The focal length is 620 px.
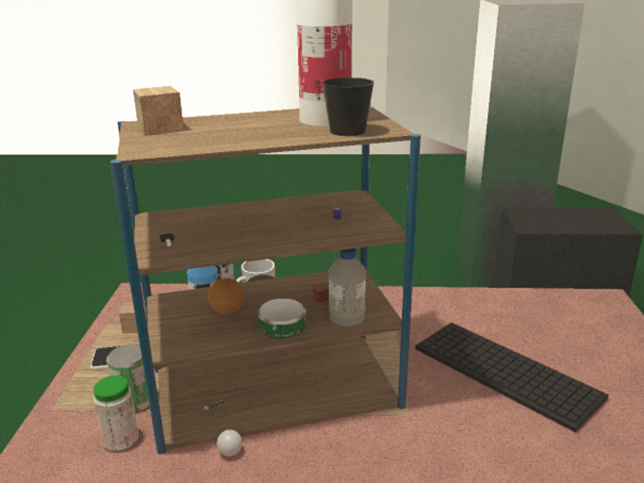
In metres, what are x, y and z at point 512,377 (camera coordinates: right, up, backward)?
(0.374, -0.267, -1.222)

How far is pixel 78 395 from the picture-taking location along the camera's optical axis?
1208mm

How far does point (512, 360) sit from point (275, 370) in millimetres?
485

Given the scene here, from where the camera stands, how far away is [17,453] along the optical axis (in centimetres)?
106.9

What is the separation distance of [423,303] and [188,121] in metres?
0.76

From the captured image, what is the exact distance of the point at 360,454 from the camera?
1061mm

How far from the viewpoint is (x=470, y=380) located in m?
1.24

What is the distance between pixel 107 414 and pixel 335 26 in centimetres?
73.4

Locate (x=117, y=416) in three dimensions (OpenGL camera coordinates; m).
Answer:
(-0.345, -0.294, -1.037)

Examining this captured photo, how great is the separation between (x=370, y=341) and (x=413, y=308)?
0.579ft

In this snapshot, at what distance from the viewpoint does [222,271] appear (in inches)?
58.27

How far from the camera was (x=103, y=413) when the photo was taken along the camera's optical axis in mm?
1033

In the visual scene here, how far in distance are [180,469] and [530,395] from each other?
0.65 meters

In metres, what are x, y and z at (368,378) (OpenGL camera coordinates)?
(0.092, -0.273, -1.236)

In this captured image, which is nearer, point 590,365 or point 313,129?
point 313,129

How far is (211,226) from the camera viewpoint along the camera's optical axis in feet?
3.52

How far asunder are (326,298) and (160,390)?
1.232 ft

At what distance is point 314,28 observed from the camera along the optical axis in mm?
948

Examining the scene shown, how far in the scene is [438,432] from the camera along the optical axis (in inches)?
43.67
